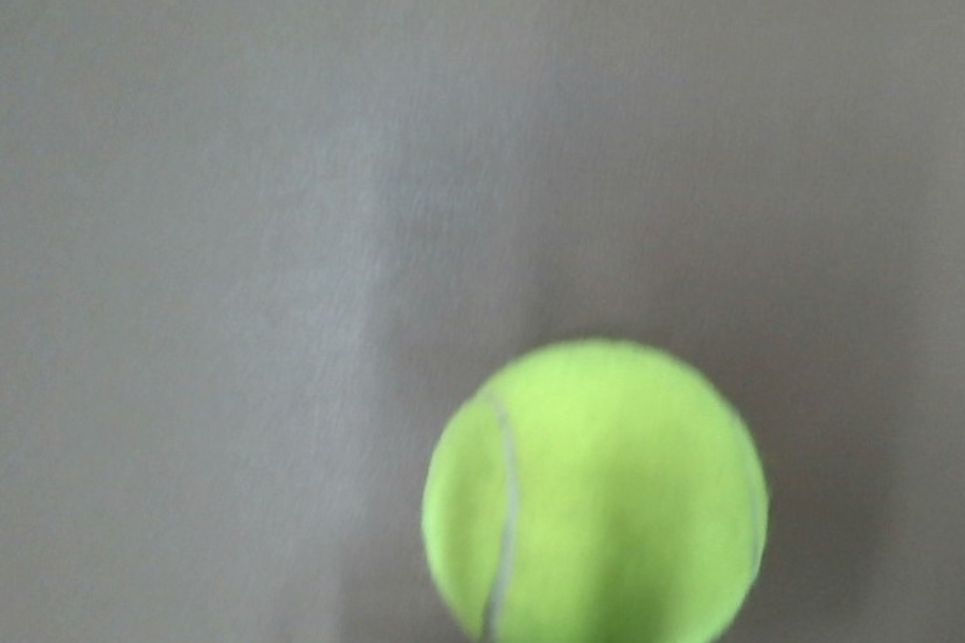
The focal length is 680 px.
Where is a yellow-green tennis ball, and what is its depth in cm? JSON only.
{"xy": [597, 502], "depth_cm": 11.7}
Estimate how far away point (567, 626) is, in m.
0.119
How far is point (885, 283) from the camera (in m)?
0.139
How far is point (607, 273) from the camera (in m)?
0.135
